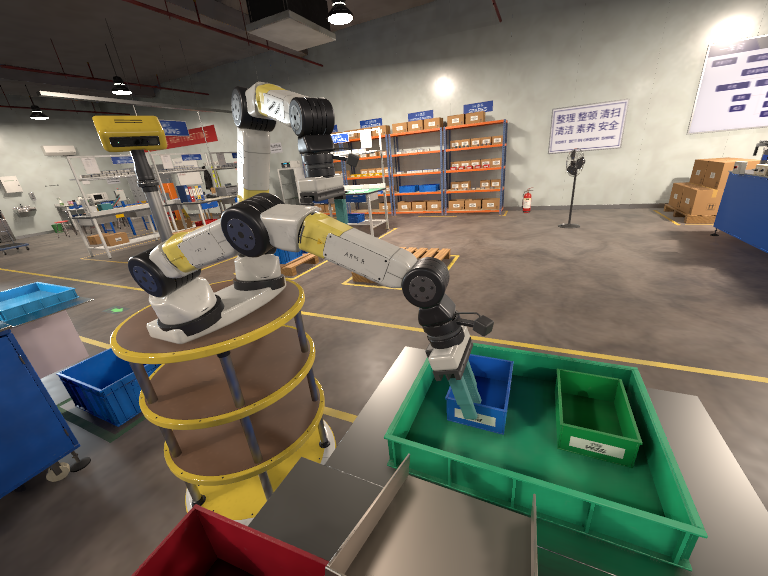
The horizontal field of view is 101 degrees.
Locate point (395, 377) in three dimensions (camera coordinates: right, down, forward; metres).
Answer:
(0.029, 0.225, 0.801)

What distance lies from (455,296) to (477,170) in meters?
4.439

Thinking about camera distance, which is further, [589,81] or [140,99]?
[140,99]

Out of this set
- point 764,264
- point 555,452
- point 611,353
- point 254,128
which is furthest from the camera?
point 764,264

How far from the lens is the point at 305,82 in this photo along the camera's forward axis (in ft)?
25.848

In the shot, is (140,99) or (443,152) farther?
(140,99)

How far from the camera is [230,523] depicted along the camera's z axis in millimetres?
394

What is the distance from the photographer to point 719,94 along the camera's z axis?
16.688 ft

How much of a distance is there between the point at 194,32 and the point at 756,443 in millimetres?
9632

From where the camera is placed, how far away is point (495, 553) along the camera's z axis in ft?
1.126

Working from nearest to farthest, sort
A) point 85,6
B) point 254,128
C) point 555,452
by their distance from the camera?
point 555,452
point 254,128
point 85,6

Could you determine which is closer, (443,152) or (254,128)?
(254,128)

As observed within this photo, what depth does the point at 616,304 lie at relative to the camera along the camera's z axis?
268.6cm

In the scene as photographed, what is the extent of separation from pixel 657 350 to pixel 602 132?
549.3 cm

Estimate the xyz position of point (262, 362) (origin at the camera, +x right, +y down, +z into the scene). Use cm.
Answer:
(-43.7, 26.8, 114.3)

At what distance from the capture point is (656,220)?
5134 millimetres

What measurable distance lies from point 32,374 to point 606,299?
3.782 meters

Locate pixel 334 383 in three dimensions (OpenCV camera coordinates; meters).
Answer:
(-0.319, 0.616, 2.051)

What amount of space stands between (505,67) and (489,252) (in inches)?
167.29

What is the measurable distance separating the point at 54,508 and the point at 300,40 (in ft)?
20.096

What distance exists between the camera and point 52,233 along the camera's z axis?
34.206 feet

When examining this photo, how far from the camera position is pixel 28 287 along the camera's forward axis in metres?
1.727

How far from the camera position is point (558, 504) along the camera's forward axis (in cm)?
45.5
